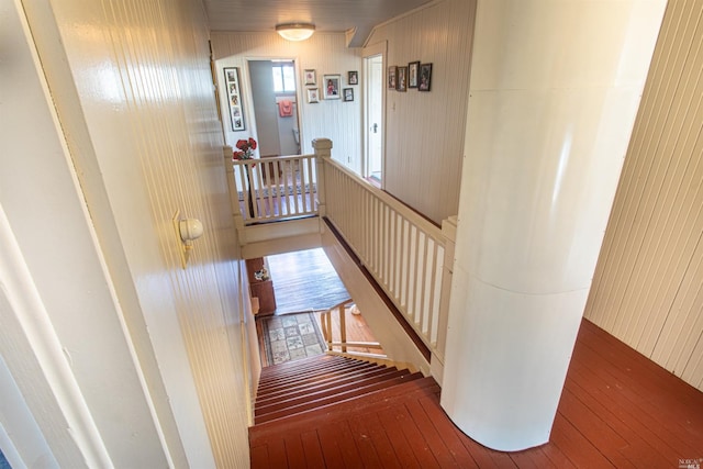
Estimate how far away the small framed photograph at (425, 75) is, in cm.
382.0
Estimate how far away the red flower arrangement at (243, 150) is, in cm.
395.1
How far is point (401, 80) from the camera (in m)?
4.367
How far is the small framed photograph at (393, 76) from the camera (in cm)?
462.7
